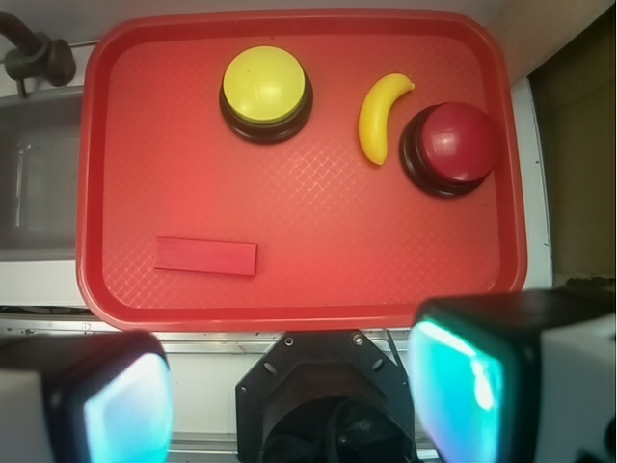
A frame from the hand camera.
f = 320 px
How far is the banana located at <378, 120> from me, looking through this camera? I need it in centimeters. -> 27.8 cm.
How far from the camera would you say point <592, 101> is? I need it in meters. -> 0.239 m.
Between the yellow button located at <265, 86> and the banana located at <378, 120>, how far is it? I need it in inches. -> 4.0 in.
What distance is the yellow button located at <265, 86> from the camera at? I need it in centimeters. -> 26.6 cm.
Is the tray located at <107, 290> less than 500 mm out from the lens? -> Yes.
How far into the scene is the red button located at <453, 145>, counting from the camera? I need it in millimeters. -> 261 mm.
